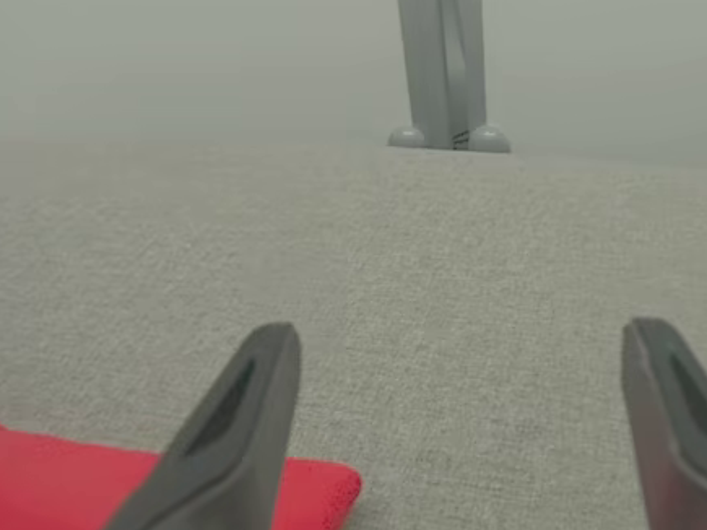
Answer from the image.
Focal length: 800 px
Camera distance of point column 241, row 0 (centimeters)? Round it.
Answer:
77 cm
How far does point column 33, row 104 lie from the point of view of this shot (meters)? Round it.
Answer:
0.95 m
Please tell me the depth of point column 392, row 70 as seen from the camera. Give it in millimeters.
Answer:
757 mm
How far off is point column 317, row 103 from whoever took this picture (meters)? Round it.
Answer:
0.81 m
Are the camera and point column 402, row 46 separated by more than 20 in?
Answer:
yes
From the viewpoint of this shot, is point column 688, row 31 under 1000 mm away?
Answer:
yes
